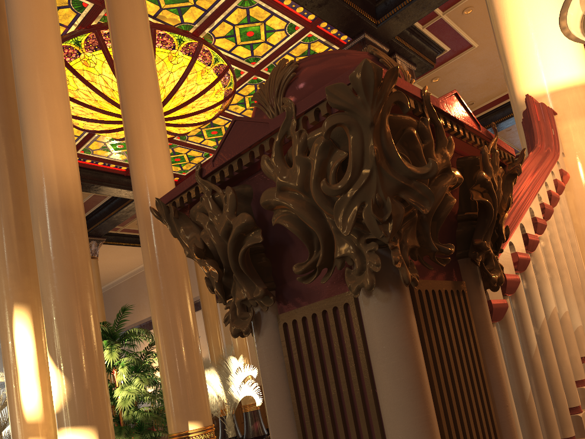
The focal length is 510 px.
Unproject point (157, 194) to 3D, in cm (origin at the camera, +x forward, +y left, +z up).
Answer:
(448, 112, 19)

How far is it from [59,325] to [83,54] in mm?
5110

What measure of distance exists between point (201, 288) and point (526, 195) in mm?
10554

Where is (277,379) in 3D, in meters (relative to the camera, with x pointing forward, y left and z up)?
(0.77, 0.02, -0.25)

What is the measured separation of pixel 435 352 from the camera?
0.69 meters

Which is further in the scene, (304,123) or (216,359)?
(216,359)

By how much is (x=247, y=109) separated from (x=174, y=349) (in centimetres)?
664

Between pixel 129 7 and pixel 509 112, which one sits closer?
pixel 129 7

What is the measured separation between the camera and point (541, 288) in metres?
1.57

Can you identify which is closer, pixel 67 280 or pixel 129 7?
pixel 67 280

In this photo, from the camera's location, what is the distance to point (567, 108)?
223 centimetres

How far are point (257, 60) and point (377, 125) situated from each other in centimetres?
843

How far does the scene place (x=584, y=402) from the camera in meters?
1.53

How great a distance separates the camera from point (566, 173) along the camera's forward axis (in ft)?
6.84

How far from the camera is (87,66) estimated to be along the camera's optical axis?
7.72 m

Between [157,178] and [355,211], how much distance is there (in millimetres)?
4085

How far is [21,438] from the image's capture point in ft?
12.7

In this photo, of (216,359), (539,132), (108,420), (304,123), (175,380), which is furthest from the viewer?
(216,359)

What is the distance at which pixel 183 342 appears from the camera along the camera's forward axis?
4102mm

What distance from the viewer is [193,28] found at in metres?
7.83

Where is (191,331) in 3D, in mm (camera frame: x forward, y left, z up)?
(4190, 811, -907)

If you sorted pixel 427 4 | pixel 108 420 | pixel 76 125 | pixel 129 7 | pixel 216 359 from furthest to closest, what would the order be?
pixel 216 359, pixel 76 125, pixel 427 4, pixel 129 7, pixel 108 420

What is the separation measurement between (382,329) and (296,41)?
818 centimetres
